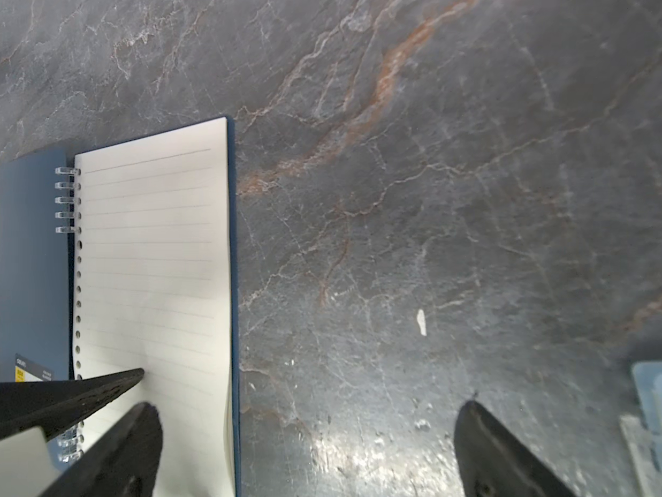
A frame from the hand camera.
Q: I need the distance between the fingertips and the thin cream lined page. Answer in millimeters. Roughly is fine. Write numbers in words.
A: One hundred sixty-four millimetres
